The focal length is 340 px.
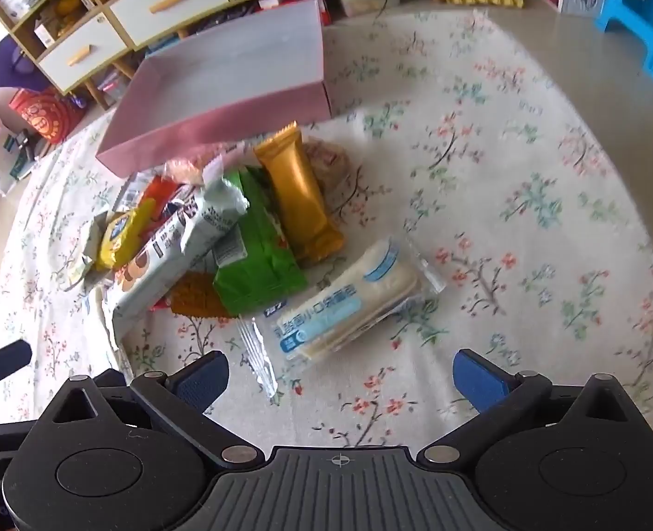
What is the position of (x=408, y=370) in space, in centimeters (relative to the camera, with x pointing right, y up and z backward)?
(4.8, -6.2, -19.5)

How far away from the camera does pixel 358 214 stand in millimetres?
246

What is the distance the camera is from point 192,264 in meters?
0.208

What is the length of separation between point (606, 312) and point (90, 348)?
0.415 m

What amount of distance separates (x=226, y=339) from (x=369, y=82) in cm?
26.6

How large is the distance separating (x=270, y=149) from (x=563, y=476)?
0.262 meters

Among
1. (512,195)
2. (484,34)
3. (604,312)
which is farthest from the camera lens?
(484,34)

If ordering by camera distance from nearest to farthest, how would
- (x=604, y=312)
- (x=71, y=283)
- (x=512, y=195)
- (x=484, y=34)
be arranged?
(x=604, y=312) → (x=512, y=195) → (x=71, y=283) → (x=484, y=34)

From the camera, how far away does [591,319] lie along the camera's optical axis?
17.3 cm

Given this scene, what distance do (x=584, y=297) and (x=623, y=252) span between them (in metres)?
0.053

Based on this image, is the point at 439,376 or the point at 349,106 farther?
the point at 349,106

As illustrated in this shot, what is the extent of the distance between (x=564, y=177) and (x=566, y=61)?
84.1 cm

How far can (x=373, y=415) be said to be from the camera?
0.189 meters

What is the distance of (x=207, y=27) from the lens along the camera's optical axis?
0.903m

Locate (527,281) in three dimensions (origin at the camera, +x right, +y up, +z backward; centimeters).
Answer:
(13.0, -1.0, -19.6)

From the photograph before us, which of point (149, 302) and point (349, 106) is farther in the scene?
point (349, 106)

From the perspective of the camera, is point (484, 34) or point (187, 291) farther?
point (484, 34)

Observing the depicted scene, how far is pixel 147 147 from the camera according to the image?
11.85 inches

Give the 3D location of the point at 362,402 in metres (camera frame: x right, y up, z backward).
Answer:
(0.021, -0.082, -0.194)

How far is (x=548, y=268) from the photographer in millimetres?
195

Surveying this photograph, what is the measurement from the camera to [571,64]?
0.664 metres

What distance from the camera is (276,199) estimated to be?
0.802 ft

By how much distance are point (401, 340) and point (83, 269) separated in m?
0.279
